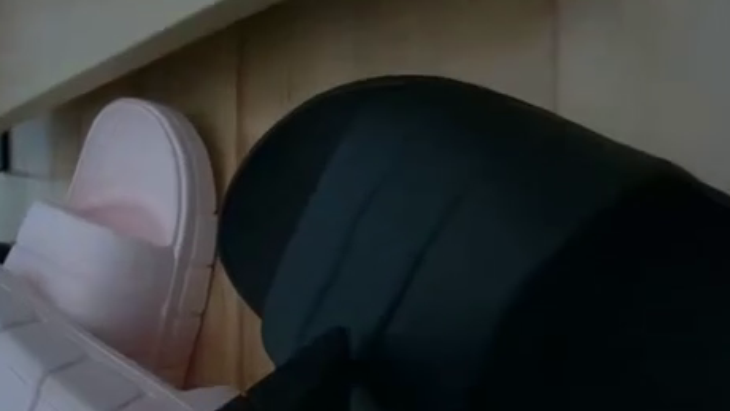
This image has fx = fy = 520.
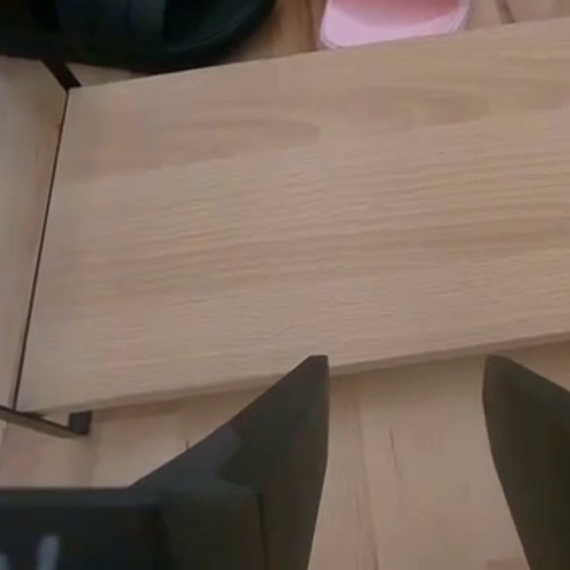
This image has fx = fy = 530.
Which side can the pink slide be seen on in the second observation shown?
right
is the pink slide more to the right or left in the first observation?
left
